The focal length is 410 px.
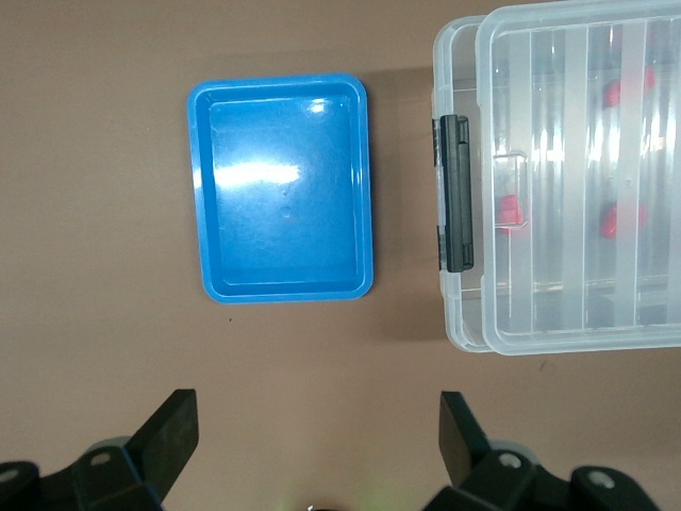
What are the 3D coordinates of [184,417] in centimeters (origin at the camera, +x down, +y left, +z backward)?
(5.4, 5.5, -14.1)

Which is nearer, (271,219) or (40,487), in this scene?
(40,487)

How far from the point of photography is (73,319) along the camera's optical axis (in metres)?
0.678

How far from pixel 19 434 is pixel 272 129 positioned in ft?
2.238

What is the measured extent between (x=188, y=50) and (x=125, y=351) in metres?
0.491

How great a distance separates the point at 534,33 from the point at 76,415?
879mm

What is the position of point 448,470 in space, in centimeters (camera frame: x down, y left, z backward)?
(7.0, -3.5, -13.7)

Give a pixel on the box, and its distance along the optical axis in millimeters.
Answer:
[459, 308], 482 millimeters

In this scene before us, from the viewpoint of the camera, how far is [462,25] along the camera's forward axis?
1.437 ft

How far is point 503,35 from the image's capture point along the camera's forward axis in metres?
0.430

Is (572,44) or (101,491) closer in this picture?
(101,491)

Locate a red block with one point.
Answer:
(511, 209)

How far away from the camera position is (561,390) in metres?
0.682

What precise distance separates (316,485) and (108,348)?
1.399ft

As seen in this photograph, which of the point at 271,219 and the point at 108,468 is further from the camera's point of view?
the point at 271,219

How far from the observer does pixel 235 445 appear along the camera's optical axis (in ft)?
2.318

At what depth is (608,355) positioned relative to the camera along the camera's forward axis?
67.2 centimetres

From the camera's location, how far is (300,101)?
62.1 cm

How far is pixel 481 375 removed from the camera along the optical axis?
2.232ft
